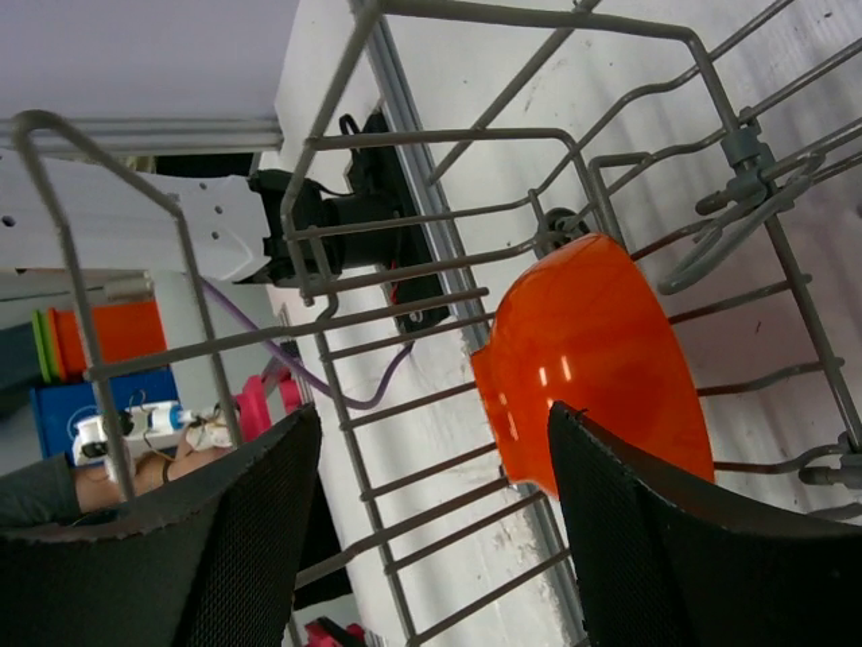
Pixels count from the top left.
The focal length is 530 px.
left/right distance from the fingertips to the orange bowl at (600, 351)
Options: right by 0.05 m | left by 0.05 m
right by 0.05 m
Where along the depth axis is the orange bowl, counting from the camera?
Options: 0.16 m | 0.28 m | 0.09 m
0.16 m
